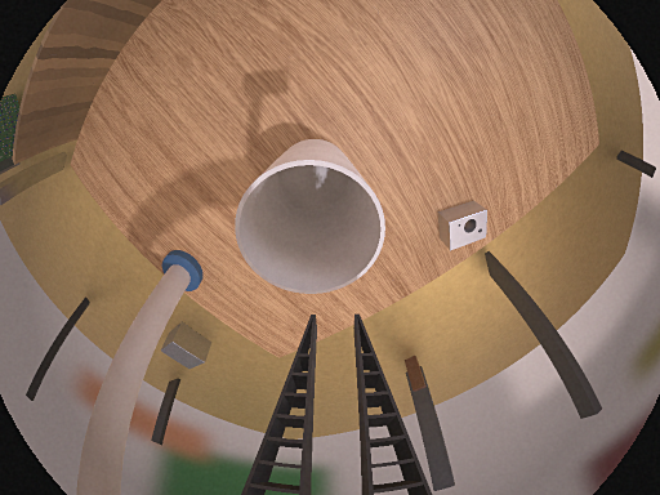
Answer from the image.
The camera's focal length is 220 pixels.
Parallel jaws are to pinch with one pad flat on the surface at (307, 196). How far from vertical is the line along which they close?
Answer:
Approximately 0 deg
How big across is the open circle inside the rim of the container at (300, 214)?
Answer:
Approximately 4.0 inches
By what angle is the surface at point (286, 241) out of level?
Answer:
Approximately 90 deg
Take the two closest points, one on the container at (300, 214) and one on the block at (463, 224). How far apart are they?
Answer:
Approximately 6.3 inches
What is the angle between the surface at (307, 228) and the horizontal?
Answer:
Approximately 90 deg
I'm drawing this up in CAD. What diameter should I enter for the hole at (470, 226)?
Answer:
Approximately 1.0 inches
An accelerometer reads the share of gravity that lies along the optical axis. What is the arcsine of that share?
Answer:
Approximately 58 deg
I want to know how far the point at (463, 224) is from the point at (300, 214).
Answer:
Approximately 10.0 inches
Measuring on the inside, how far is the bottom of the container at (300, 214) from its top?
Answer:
Approximately 6.9 inches
